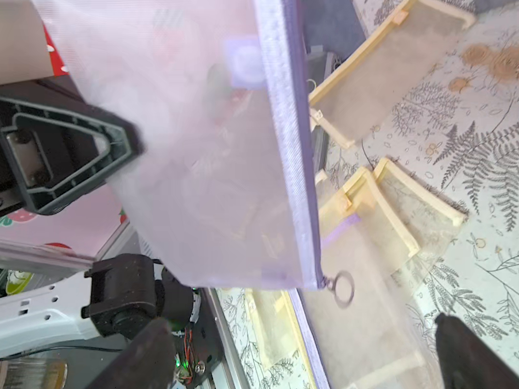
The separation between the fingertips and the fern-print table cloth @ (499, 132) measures 326 mm.
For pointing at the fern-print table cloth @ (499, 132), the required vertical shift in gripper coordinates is down.
